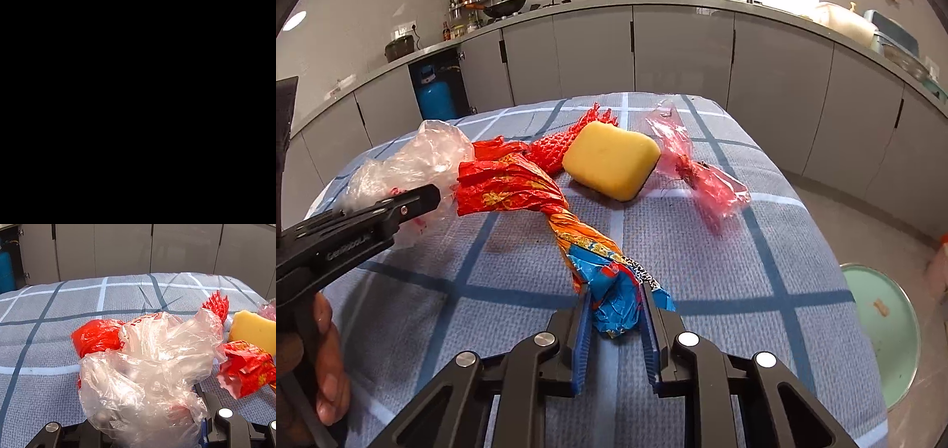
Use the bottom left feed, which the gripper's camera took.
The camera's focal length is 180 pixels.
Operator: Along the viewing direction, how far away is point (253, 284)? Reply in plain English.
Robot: Looks like 980 millimetres.
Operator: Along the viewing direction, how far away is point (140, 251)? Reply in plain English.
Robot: Looks like 1096 millimetres.
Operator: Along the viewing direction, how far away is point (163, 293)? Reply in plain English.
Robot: Looks like 325 millimetres.
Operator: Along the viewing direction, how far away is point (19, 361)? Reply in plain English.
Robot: Looks like 193 millimetres.
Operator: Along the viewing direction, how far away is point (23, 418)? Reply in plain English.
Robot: Looks like 135 millimetres.
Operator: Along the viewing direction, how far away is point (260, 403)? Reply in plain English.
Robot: Looks like 145 millimetres.
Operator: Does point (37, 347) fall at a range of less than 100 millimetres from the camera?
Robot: no
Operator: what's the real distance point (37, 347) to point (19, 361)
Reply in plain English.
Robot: The distance is about 34 millimetres.
